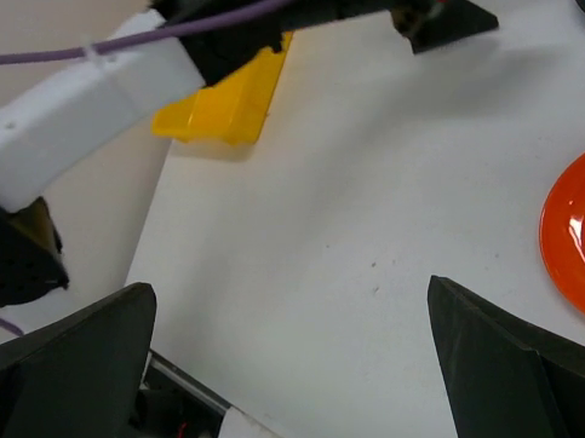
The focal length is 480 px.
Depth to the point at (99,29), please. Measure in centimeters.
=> Depth: 83.2 cm.
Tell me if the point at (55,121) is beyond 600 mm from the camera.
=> no
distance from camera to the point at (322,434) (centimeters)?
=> Somewhere near 46.9 cm.
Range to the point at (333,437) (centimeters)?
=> It's about 45.9 cm away.
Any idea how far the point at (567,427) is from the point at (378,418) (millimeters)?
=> 395 mm
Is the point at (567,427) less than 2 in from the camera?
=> no
